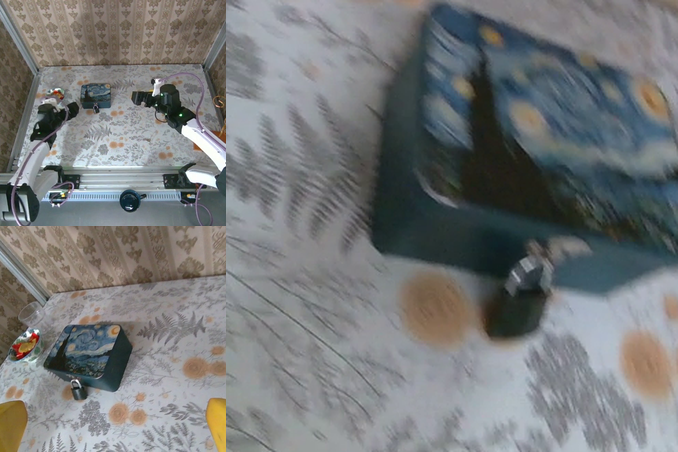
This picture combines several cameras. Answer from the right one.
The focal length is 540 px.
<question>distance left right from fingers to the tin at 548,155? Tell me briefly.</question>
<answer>Something like 52 mm right.</answer>
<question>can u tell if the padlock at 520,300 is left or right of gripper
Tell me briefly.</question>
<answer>It's right for the padlock at 520,300.</answer>
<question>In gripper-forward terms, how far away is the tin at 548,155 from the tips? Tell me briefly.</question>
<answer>The tin at 548,155 is 178 mm ahead.</answer>
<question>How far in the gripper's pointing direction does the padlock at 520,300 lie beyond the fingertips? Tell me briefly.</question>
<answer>About 149 mm along the axis.</answer>
